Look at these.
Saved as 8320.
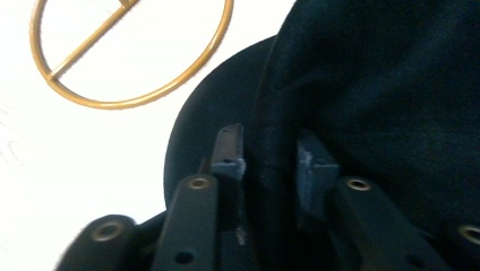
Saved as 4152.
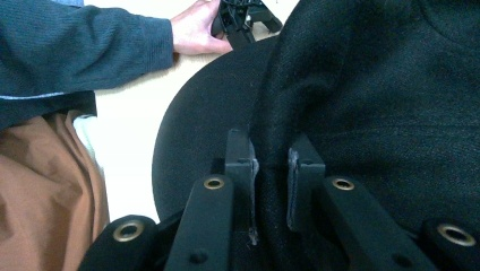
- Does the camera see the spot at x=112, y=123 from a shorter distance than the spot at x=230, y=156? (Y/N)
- N
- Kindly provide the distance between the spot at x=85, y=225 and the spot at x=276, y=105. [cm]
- Roughly 39.7cm
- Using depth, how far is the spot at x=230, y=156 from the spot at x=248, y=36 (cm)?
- Roughly 31.7cm
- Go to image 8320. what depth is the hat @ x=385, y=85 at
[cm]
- Roughly 11.3cm
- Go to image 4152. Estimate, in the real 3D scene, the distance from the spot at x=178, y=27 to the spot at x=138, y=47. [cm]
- Roughly 6.7cm
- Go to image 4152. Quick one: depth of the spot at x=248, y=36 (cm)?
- Roughly 36.4cm
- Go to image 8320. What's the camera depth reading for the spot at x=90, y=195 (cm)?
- Roughly 15.9cm
